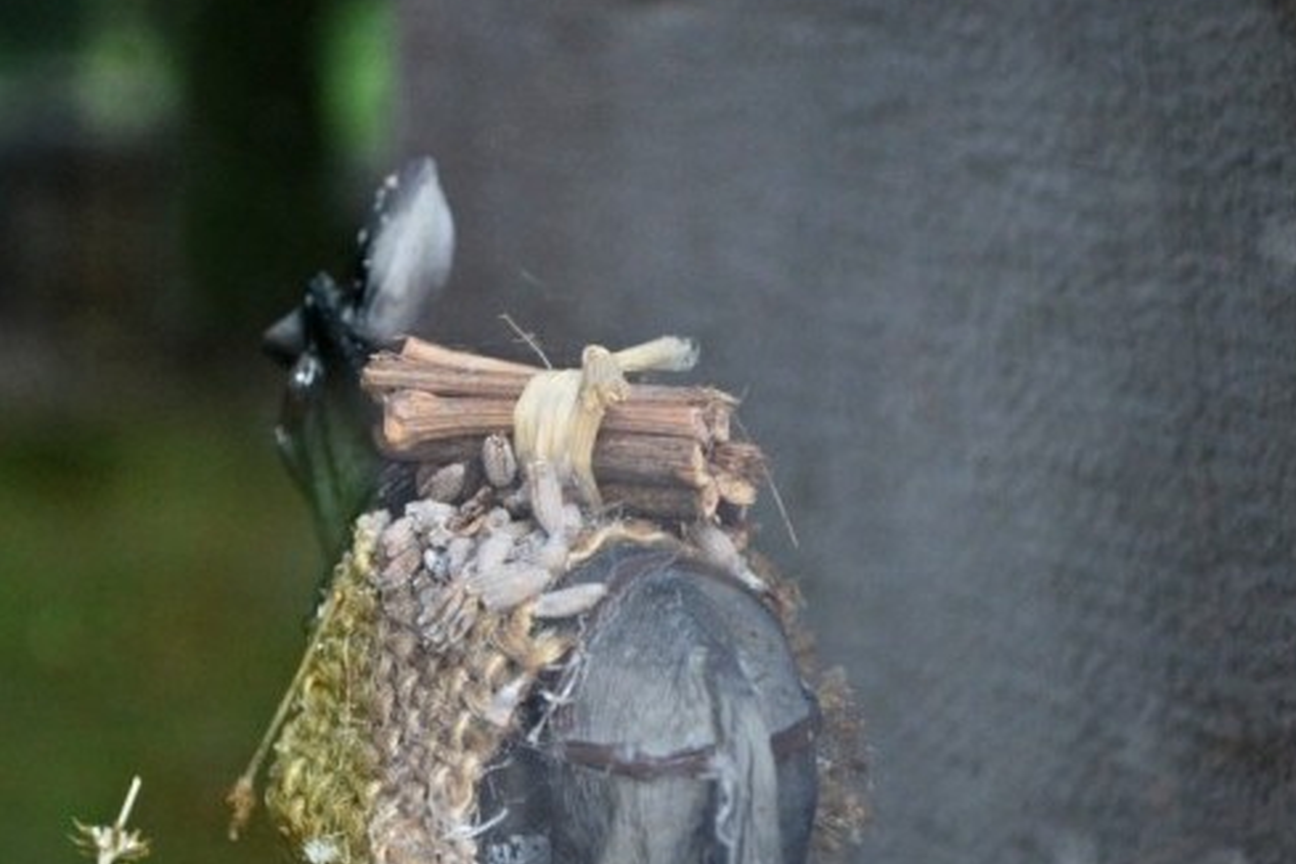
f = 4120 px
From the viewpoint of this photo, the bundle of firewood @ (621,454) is 57 cm away.
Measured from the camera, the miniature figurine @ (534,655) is 57 cm away.
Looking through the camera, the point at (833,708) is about 58 cm away.
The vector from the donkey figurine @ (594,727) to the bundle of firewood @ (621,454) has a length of 4 cm.
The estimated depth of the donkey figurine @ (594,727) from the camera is 57 cm.
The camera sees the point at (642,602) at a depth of 57 cm.
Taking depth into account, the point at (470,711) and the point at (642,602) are 3 cm apart.
